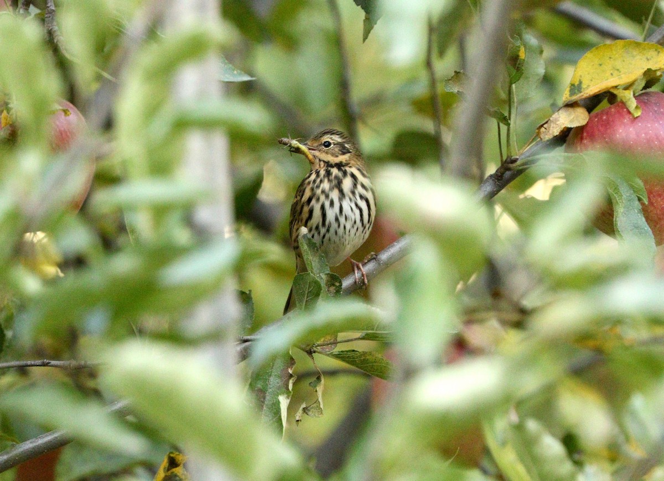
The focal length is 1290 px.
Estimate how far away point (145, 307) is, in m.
0.557
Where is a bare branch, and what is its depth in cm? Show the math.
Pixel: (346, 287)
Edge pixels: (237, 351), (409, 243)
Size in the image = sqrt((409 - 237)**2 + (351 - 243)**2) = 203 px
True size ~ 15.4 cm
Depth = focal length * true size / size in the image = 1290 * 15.4 / 203 = 97.9 cm
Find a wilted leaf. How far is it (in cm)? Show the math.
Pixel: (364, 361)
Edge pixels: (323, 353), (391, 370)
Size in the image = sqrt((391 - 323)**2 + (370 - 353)**2) = 70 px
True size ~ 4.7 cm
Depth = focal length * true size / size in the image = 1290 * 4.7 / 70 = 86.6 cm
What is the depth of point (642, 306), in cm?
52.3
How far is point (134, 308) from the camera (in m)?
0.557
